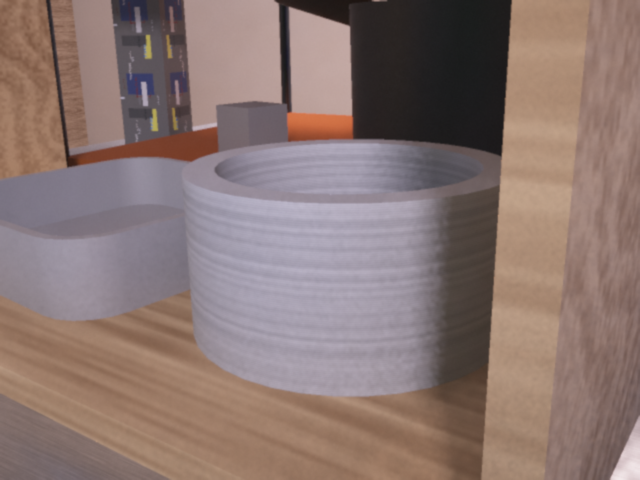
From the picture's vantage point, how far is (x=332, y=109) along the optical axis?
375.9 centimetres

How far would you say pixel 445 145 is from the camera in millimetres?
223

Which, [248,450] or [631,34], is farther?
[248,450]

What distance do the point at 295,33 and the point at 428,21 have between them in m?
3.57

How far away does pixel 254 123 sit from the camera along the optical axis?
17.31 inches

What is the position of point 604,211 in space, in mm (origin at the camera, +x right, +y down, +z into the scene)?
(42, -4, 100)

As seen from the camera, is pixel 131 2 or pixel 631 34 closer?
pixel 631 34

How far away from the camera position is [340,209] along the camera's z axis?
150 mm

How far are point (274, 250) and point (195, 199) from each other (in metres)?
0.03

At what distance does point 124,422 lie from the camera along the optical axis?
15.4 centimetres

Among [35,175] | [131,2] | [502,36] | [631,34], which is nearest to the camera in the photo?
[631,34]

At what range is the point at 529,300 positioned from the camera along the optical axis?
3.52 inches

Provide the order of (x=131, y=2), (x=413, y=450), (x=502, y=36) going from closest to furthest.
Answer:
(x=413, y=450) → (x=502, y=36) → (x=131, y=2)

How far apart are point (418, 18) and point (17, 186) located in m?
0.20

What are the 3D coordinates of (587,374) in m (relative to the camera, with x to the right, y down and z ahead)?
(0.043, 0.022, 0.108)

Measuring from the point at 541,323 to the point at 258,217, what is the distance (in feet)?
0.27

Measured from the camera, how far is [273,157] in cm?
22.4

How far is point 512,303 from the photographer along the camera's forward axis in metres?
0.09

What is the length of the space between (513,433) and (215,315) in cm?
9.7

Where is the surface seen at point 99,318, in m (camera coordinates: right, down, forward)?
(-0.069, 0.024, 0.211)

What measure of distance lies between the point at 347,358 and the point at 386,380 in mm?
11

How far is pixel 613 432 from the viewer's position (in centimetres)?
14.0
